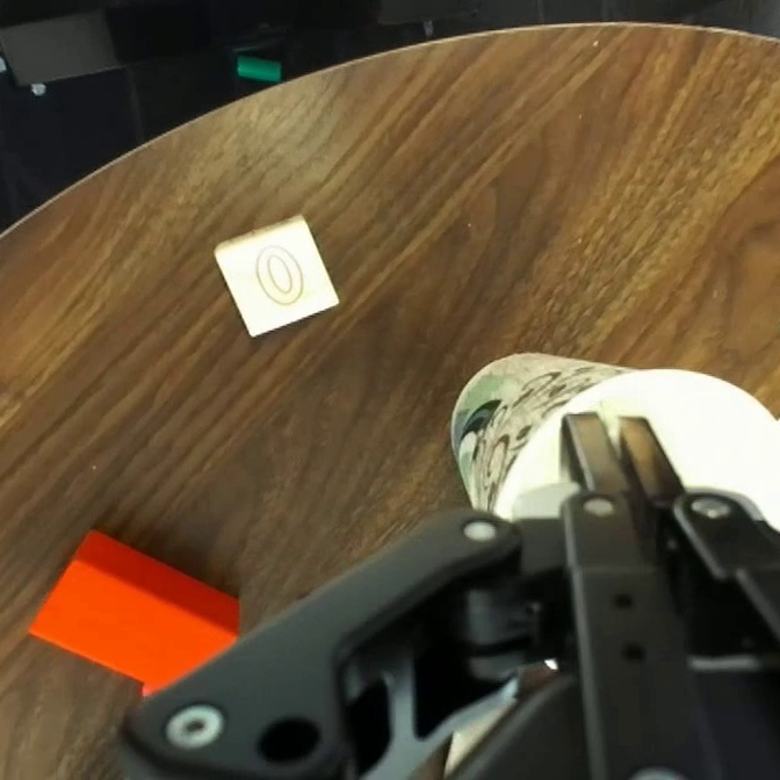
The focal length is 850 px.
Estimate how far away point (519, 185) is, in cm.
31.9
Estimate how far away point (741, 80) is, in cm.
32.9
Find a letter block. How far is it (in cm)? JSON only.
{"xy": [279, 274], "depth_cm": 27.5}
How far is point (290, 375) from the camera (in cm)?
31.5
